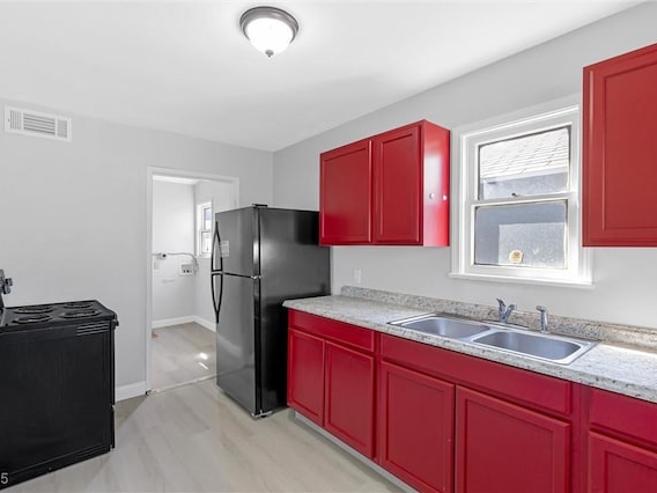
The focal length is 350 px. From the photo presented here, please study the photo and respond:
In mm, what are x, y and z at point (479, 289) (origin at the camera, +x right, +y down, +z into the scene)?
(976, 281, 2308)

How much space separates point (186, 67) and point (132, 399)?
283cm

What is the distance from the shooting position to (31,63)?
2.09 metres

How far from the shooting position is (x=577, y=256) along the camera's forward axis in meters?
1.92

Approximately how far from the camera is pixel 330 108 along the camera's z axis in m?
2.91

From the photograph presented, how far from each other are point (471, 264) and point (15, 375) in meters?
2.93

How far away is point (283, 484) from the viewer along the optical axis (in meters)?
2.04

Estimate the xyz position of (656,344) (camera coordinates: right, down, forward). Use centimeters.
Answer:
(148, 44, 164)

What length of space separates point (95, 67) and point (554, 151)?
9.35 ft

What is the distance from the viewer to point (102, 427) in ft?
7.45

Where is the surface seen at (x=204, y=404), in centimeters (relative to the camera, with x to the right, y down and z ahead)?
(-110, 140, 303)

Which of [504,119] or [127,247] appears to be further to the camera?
[127,247]

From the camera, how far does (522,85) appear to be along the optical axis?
2.13 metres

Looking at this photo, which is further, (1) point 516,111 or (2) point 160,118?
(2) point 160,118

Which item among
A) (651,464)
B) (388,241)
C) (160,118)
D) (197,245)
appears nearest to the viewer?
(651,464)

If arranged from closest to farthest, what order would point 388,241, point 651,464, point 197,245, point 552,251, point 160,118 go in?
point 651,464
point 552,251
point 388,241
point 160,118
point 197,245

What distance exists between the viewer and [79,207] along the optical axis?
2.88 meters

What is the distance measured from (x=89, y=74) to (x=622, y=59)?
9.54 ft

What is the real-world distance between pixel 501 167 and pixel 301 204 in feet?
6.68

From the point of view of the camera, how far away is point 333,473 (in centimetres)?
215

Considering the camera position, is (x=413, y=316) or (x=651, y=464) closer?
(x=651, y=464)

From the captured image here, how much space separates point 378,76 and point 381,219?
961 millimetres

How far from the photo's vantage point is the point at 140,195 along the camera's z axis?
3.20 m
